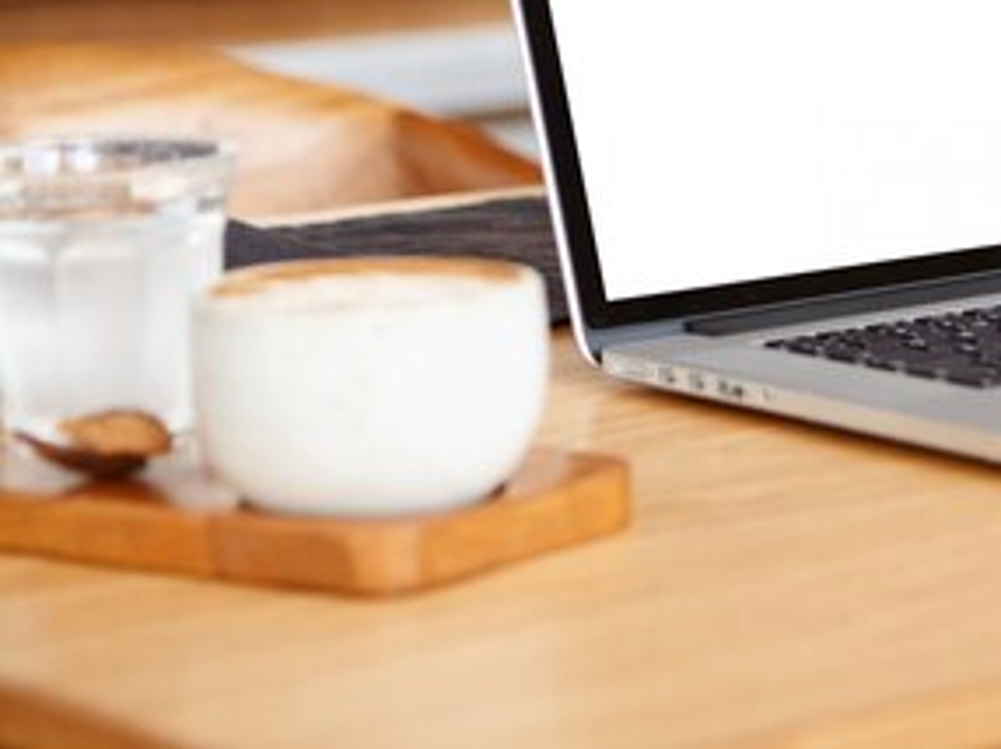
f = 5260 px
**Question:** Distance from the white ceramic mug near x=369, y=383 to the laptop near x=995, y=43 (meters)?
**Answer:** about 0.36 m

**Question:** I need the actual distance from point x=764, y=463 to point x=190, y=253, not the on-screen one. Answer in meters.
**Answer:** about 0.15 m

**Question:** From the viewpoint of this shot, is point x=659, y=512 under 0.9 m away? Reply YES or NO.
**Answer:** NO

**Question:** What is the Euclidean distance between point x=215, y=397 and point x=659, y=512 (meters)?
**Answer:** about 0.12 m

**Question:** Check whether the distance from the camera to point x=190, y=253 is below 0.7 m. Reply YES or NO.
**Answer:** NO

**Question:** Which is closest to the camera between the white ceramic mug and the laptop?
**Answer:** the white ceramic mug

